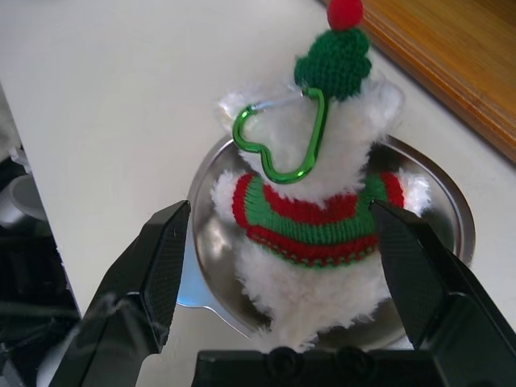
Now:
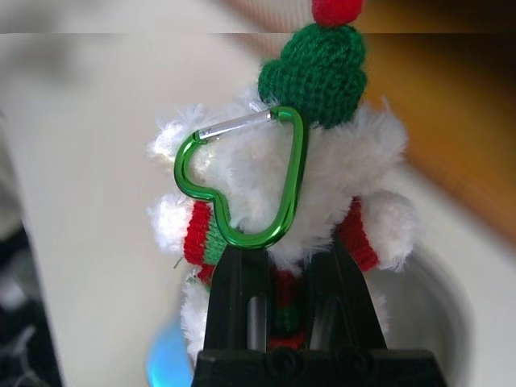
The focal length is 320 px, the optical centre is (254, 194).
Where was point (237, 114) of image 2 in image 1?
moved
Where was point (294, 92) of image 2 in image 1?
moved
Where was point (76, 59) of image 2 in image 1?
out of view
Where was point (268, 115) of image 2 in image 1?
moved
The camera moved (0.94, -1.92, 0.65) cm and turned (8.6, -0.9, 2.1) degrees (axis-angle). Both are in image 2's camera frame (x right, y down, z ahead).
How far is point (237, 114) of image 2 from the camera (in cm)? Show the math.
Match in image 1: it moved, so can't triangulate
Depth by eye: about 9.2 cm
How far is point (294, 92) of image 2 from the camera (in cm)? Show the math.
Match in image 1: it moved, so can't triangulate
Depth by eye: about 8.4 cm
